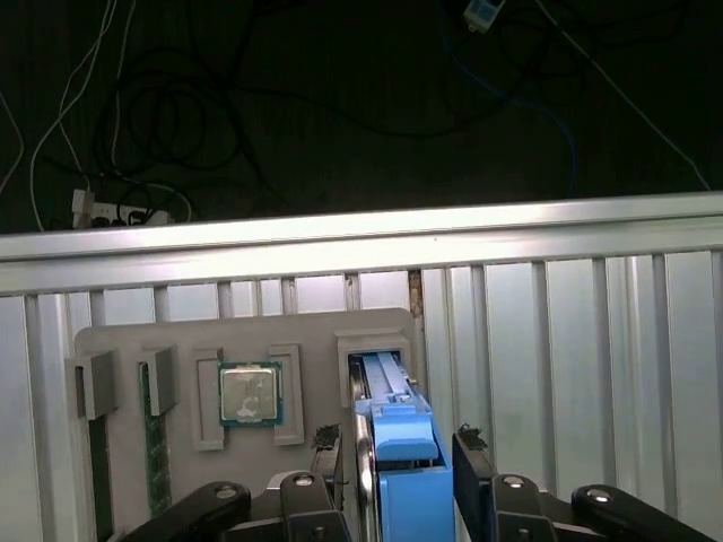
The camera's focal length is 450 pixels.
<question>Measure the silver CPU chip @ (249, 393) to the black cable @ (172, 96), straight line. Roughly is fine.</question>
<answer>My estimate is 1042 mm.</answer>
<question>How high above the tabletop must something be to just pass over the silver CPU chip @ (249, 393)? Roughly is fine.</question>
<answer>It reaches 21 mm.</answer>
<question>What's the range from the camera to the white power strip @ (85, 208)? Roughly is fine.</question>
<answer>It's roughly 1052 mm from the lens.</answer>
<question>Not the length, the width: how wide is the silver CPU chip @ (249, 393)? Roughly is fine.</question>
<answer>roughly 33 mm</answer>
